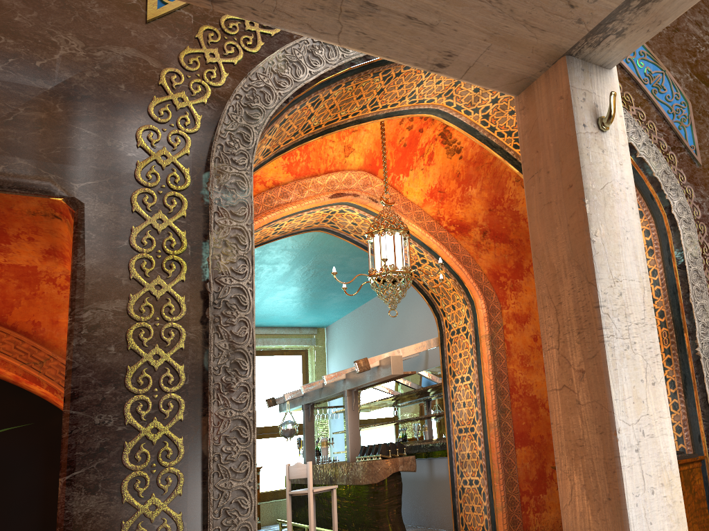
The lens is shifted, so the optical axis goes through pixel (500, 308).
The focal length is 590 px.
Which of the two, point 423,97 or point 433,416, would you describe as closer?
point 423,97

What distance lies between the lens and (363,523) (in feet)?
27.8

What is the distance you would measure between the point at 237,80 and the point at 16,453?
454 cm

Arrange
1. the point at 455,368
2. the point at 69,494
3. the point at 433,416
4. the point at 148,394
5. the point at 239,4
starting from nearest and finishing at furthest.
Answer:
the point at 239,4, the point at 69,494, the point at 148,394, the point at 455,368, the point at 433,416

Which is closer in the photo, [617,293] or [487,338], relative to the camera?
[617,293]

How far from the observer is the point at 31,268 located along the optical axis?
17.2ft

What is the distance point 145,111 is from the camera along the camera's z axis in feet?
9.97

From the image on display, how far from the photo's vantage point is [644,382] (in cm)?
157

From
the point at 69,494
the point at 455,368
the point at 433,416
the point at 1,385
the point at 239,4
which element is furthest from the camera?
the point at 433,416

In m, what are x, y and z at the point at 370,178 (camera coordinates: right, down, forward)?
(-1.55, -1.58, 7.15)

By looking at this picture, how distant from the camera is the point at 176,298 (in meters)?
2.91

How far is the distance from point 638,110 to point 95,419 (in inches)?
188

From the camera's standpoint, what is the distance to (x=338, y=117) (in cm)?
462

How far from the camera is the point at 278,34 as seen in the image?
3564 millimetres

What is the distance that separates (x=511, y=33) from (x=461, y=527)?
745cm

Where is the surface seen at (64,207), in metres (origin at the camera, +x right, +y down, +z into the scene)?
(-2.07, -0.48, 2.81)

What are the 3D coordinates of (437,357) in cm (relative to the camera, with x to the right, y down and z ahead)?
(-98, 85, 994)

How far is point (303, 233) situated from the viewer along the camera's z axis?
7934 mm

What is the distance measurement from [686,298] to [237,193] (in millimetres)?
3755

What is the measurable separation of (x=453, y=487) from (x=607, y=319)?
717cm

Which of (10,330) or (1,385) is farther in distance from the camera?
(1,385)

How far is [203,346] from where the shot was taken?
294 cm

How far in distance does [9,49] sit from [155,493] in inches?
86.4
